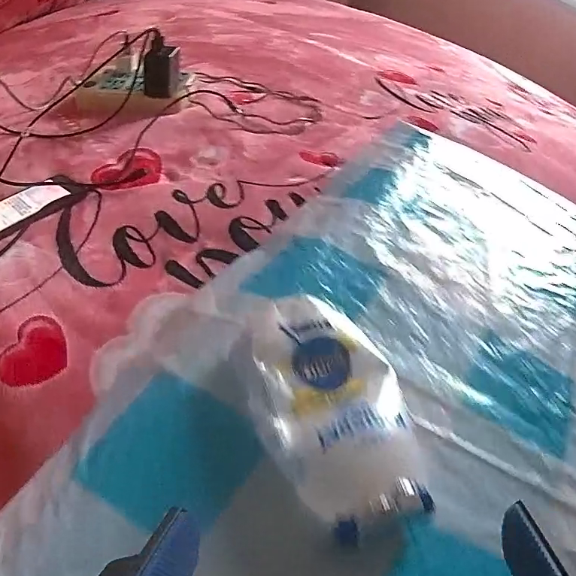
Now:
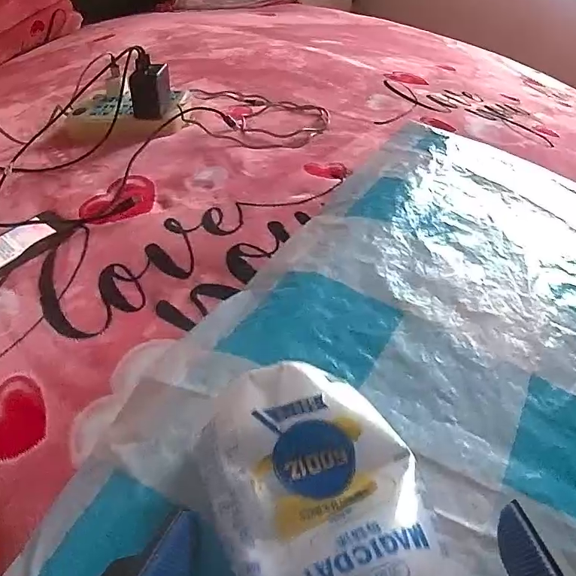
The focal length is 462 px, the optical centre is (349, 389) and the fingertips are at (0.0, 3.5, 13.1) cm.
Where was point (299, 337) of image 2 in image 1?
[306, 285]
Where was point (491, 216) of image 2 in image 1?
[463, 208]
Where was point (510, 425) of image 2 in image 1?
[467, 363]
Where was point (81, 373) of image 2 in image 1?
[100, 315]
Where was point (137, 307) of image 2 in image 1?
[149, 264]
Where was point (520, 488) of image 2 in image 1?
[476, 409]
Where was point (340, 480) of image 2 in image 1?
[341, 379]
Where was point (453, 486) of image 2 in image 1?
[420, 399]
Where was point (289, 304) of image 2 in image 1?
[297, 261]
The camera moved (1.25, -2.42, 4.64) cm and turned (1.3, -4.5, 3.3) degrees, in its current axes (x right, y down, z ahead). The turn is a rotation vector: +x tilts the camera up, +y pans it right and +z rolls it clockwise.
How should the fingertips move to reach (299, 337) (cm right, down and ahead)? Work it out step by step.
Same point in image 1: (306, 285)
Lens distortion: small
With the camera's turn undone = (306, 285) rotated by (-1.3, 4.5, -3.3) degrees = (337, 298)
Disparity in y = 298 - 337 = -39 px
Pixels from centre = 298 - 389 = -91 px
Depth = (focal length * move down - pixels from centre * move ahead) / disparity = (462 * (-2.42) - (-91) * 4.64) / (-39) = (-1118.04 - (-422.24)) / (-39) = -695.8 / (-39) = 17.8 cm
Right of the camera = (x - centre x) * depth / focal length = (299 - 349) * 17.8 / 462 = -1.9 cm
Down from the camera = (y - centre y) * depth / focal length = (337 - 389) * 17.8 / 462 = -2.0 cm
From the fingertips = (right, down, depth) - fingertips = (-1.9, -2.0, 17.8) - (0.0, 3.5, 13.1) = (-1.9, -5.5, 4.7) cm
Is that point where the fingertips would close? no
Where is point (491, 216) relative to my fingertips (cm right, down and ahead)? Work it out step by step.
Same point in image 1: (463, 208)
Lens distortion: too large to triangulate
Depth: about 24.8 cm
Right of the camera: about 8.3 cm
Down from the camera: about -10.1 cm
From the fingertips = (right, down, depth) - fingertips = (8.3, -10.1, 24.8) - (0.0, 3.5, 13.1) = (8.3, -13.6, 11.7) cm
Is that point where the fingertips would close? no
